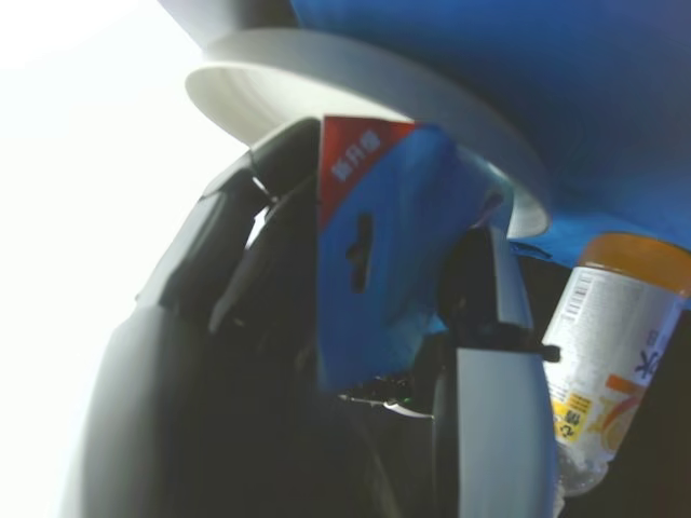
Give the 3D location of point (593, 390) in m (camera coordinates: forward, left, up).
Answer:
(0.180, -0.119, -0.048)

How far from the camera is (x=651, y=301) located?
0.17 metres

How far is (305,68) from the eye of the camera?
0.09m

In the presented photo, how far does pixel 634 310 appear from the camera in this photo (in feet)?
0.57

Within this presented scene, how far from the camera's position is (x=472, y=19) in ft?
0.26

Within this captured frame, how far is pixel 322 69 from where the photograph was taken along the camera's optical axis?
0.296ft

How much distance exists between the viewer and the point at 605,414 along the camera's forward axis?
0.18m

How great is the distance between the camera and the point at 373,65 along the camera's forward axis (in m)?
0.09

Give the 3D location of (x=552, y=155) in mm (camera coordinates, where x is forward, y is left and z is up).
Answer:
(128, -69, 48)

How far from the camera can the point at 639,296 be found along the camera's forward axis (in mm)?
173

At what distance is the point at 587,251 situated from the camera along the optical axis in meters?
0.20
